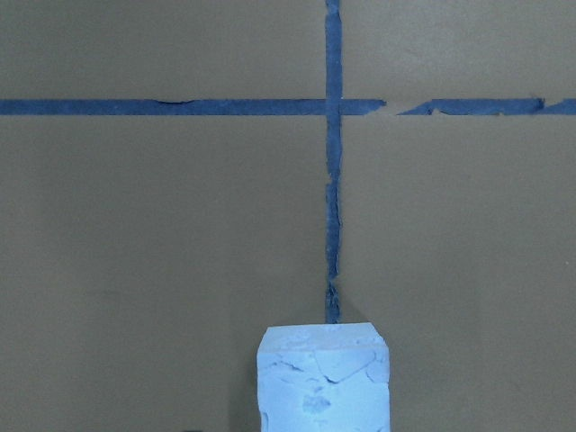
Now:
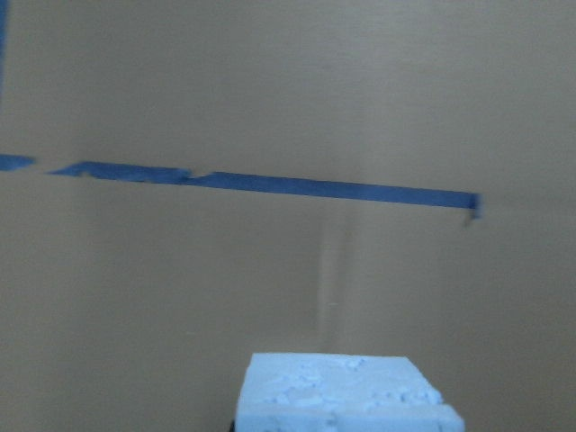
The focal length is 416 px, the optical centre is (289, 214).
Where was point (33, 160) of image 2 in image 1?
[384, 103]
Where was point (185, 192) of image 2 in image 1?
[539, 121]
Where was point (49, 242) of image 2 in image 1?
[407, 182]
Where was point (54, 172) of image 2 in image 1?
[406, 112]
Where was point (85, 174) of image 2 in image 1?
[436, 111]
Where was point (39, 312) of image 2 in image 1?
[403, 253]
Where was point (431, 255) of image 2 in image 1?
out of view
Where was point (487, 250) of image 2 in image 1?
out of view
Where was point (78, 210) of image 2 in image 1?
[434, 148]
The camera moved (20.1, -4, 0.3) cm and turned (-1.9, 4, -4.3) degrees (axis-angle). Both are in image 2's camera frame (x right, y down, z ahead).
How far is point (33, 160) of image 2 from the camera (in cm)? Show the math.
Match in image 1: (384, 103)
Lens distortion: small
Corrected for the turn = (384, 103) rotated by (1.9, -4, 4.3) degrees = (363, 96)
Parallax in x = 363 - 33 = 330 px
Pixels from centre = 363 - 289 = 74 px
Depth = (focal length * move right - pixels from centre * move ahead) / parallax = (416 * 20.1 - 74 * 0.3) / 330 = (8361.6 - 22.2) / 330 = 8339.4 / 330 = 25.3 cm
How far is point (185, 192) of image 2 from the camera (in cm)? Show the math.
Match in image 1: (539, 121)
Lens distortion: small
Corrected for the turn = (539, 121) rotated by (1.9, -4, 4.3) degrees = (509, 128)
Parallax in x = 509 - 185 = 324 px
Pixels from centre = 509 - 289 = 220 px
Depth = (focal length * move right - pixels from centre * move ahead) / parallax = (416 * 20.1 - 220 * 0.3) / 324 = (8361.6 - 66) / 324 = 8295.6 / 324 = 25.6 cm
